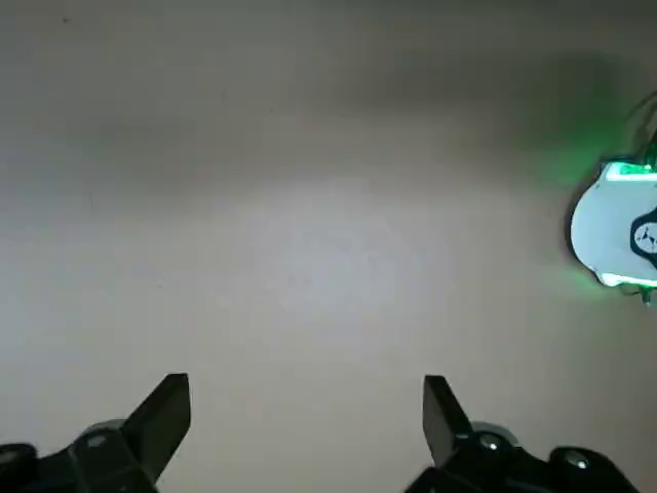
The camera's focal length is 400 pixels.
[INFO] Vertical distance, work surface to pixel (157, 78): 0 millimetres
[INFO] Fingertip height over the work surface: 355 millimetres
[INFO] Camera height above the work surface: 500 millimetres
